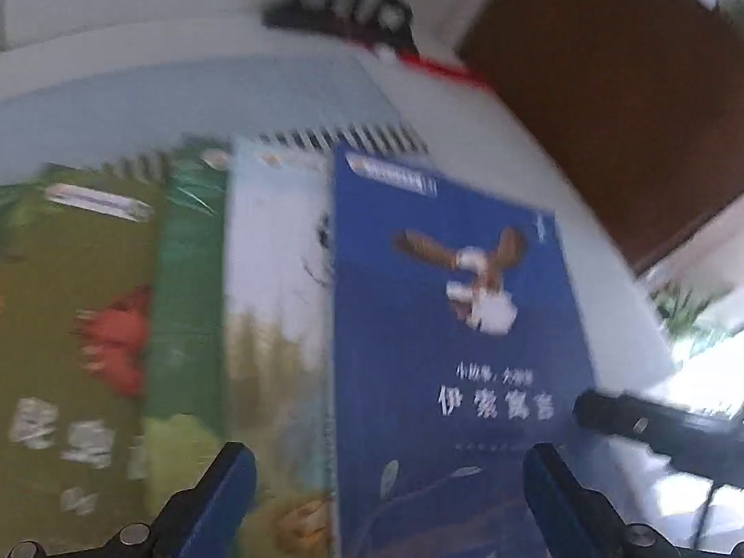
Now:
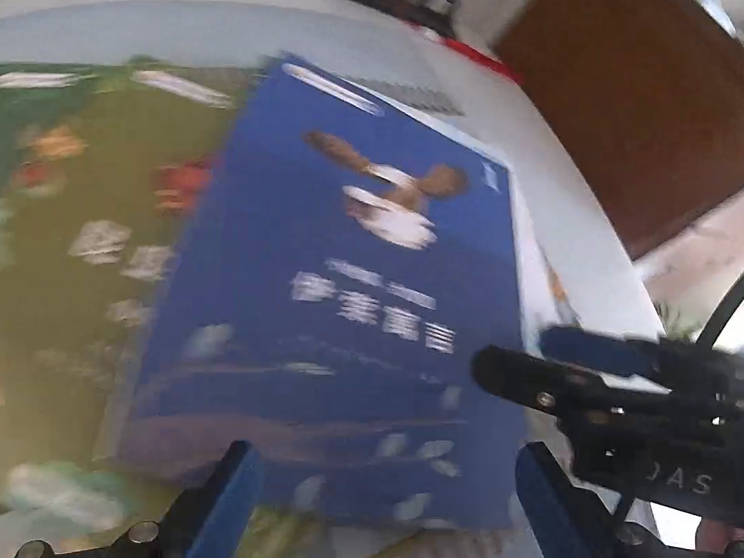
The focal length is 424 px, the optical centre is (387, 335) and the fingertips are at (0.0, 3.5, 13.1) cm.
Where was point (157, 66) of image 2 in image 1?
[67, 177]
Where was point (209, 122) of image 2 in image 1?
[127, 244]
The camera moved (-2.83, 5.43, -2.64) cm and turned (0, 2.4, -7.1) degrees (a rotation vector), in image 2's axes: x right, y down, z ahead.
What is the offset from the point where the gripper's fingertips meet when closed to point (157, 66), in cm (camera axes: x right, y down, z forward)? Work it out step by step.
Same point in image 1: (67, 177)
Lens distortion: too large to triangulate
Depth by eye: about 18.8 cm
Right of the camera: about -13.8 cm
Down from the camera: about -16.1 cm
Offset = (right, down, depth) - fingertips = (-13.8, -16.1, 18.8) - (0.0, 3.5, 13.1) = (-13.8, -19.6, 5.7) cm
Between the fingers? no
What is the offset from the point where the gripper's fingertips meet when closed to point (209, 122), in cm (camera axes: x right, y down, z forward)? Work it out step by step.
Same point in image 1: (127, 244)
Lens distortion: too large to triangulate
Depth by eye: about 18.9 cm
Right of the camera: about -9.4 cm
Down from the camera: about -11.2 cm
Offset = (right, down, depth) - fingertips = (-9.4, -11.2, 18.9) - (0.0, 3.5, 13.1) = (-9.4, -14.7, 5.8) cm
Between the fingers? no
